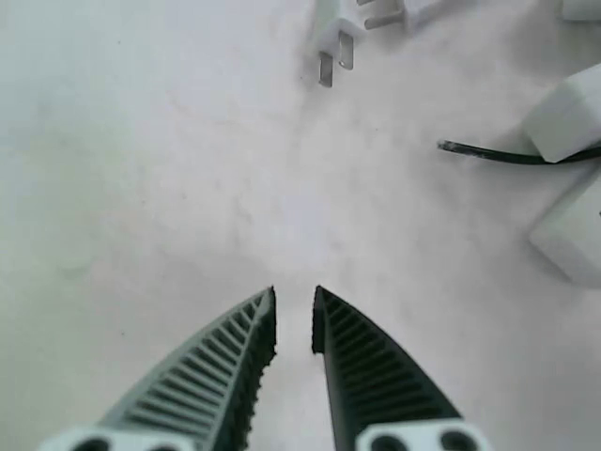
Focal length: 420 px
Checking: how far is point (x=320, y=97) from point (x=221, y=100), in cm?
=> Around 4.1 cm.
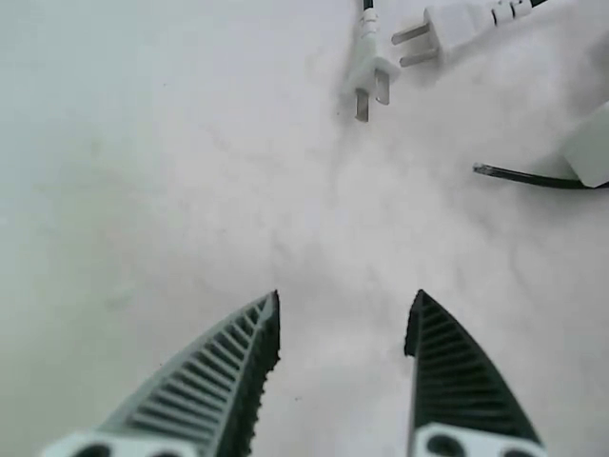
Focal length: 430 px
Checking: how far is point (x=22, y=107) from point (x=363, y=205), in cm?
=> Around 17.1 cm.
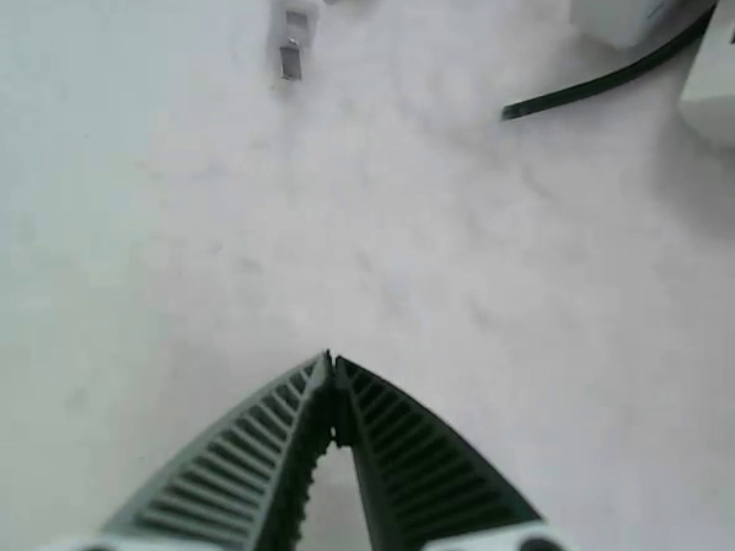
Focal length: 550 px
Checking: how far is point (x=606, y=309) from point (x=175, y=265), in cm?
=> Around 13.2 cm.
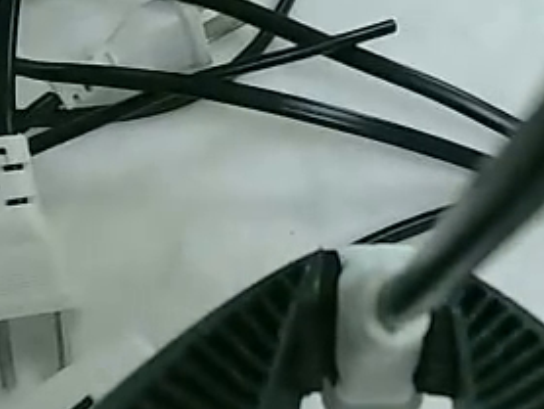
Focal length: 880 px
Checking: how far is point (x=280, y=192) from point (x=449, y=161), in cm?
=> Around 4.3 cm.
